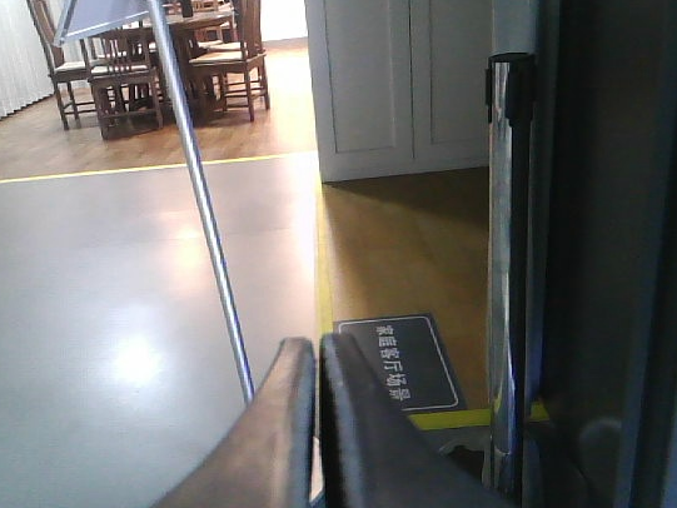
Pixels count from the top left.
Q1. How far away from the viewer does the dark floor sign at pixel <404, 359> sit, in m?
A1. The dark floor sign at pixel <404, 359> appears at a camera distance of 1.791 meters.

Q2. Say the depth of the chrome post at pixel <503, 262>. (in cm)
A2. The z-distance from the camera to the chrome post at pixel <503, 262> is 107.8 centimeters.

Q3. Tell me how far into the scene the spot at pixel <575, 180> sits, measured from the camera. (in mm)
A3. The spot at pixel <575, 180> sits 1150 millimeters from the camera.

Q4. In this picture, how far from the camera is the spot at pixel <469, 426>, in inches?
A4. The spot at pixel <469, 426> sits 60.4 inches from the camera.

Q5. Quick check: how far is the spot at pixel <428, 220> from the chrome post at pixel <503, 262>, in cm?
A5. Taking depth into account, the spot at pixel <428, 220> and the chrome post at pixel <503, 262> are 164.1 centimeters apart.

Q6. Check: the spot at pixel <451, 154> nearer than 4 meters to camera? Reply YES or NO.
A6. YES

